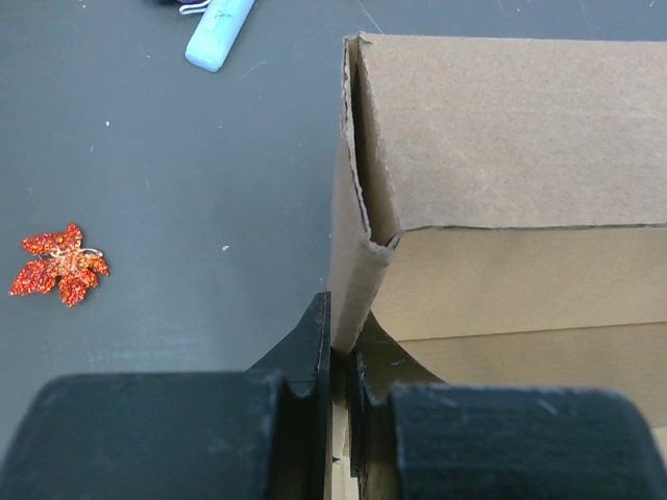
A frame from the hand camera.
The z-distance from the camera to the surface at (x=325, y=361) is 0.09m.
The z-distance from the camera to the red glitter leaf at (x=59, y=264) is 0.22m.
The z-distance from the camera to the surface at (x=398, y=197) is 0.07m.
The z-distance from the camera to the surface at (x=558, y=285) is 0.20m.
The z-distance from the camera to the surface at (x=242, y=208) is 0.25m.
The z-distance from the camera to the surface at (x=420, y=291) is 0.19m.
